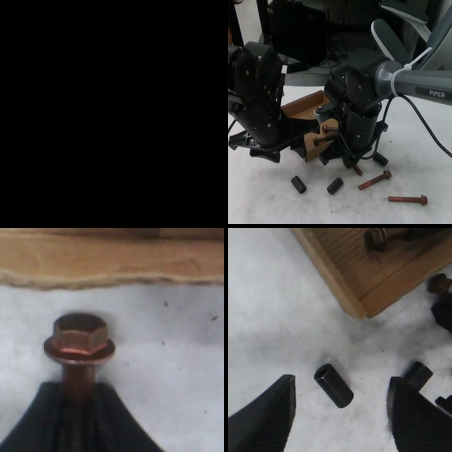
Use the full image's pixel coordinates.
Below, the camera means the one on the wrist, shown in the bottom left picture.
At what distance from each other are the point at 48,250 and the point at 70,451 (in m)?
0.06

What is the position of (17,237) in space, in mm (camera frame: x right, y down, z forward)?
(-26, -28, 101)

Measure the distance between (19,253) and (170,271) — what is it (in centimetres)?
3.6

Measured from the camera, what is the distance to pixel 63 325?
0.354 ft

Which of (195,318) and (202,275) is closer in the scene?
(202,275)

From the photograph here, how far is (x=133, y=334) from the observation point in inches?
4.69

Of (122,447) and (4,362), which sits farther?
(4,362)

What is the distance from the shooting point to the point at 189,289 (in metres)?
0.12

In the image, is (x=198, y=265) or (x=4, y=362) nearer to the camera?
(x=198, y=265)

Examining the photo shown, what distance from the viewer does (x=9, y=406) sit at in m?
0.12

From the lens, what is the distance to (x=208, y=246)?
0.344 feet

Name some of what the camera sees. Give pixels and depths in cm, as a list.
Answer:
- bolt (79, 340): 10.5 cm
- cardboard box (62, 254): 9.0 cm

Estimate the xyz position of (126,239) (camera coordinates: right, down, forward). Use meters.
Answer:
(0.004, -0.029, 0.107)

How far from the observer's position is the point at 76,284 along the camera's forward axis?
0.253 feet

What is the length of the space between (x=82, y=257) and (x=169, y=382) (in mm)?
56

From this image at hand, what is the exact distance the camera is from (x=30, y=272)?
0.08 metres

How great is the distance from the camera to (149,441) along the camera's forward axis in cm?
8.7

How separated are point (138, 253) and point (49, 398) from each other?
0.04 meters
